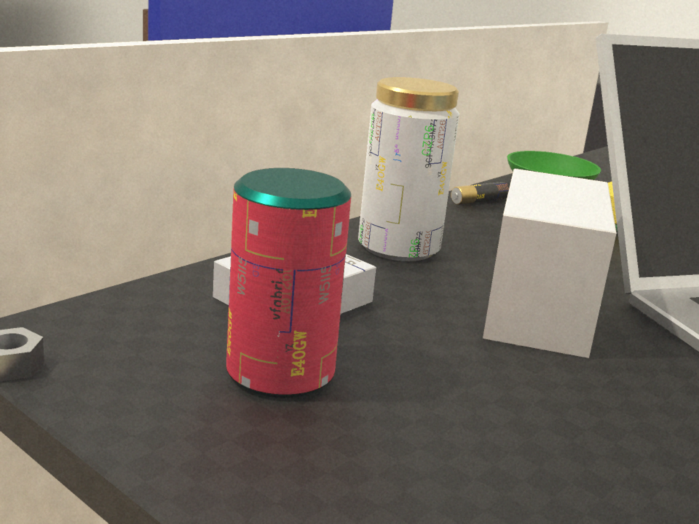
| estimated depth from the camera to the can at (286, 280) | 18.2 inches |
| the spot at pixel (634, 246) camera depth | 26.4 inches |
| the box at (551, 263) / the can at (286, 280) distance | 7.6 inches |
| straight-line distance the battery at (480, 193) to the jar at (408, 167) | 8.6 inches |
